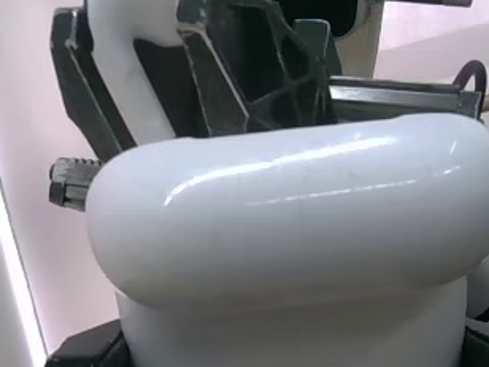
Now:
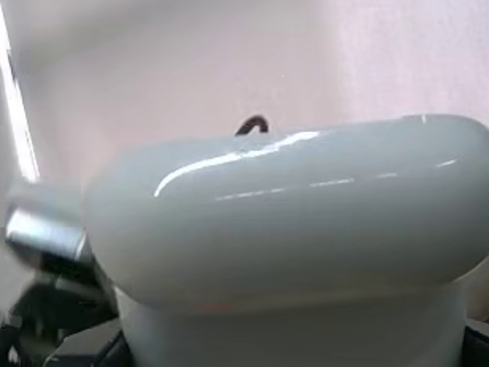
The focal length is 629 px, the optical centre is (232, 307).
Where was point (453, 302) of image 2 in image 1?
on the gripper
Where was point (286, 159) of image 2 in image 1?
moved
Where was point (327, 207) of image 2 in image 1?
moved
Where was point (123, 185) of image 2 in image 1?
moved
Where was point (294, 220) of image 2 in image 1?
moved
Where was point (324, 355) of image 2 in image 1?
moved
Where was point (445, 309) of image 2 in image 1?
on the gripper
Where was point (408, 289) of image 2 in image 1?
on the gripper
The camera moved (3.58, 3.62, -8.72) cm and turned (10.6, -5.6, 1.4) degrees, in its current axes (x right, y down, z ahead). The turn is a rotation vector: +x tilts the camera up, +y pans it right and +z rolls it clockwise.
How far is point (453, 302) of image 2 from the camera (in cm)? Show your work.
In image 1: it moves with the camera, so can't triangulate
Depth by eye ≈ 8.6 cm
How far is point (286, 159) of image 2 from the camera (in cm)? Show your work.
In image 1: it moved, so can't triangulate
Depth by eye ≈ 7.2 cm
